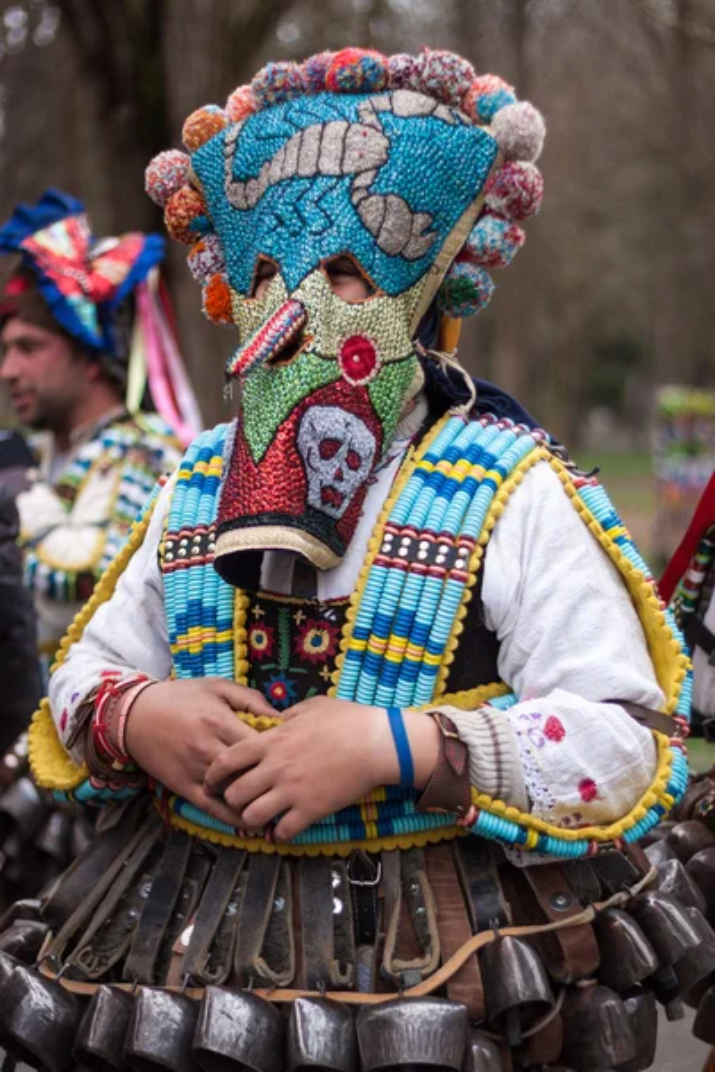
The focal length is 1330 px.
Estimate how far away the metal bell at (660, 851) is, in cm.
253.9
